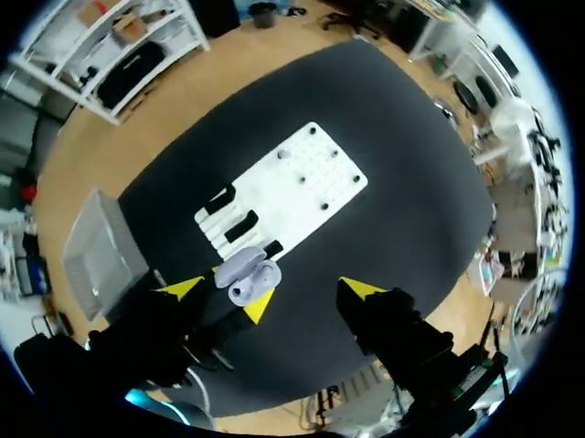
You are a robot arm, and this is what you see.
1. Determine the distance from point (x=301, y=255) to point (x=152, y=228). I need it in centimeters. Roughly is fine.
32 centimeters.
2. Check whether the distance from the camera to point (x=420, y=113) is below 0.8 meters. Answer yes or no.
Yes.
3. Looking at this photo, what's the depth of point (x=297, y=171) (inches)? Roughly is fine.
13 inches.
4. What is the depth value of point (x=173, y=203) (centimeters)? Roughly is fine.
36 centimeters.
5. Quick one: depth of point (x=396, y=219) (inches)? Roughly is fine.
13 inches.
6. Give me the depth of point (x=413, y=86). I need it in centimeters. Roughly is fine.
35 centimeters.
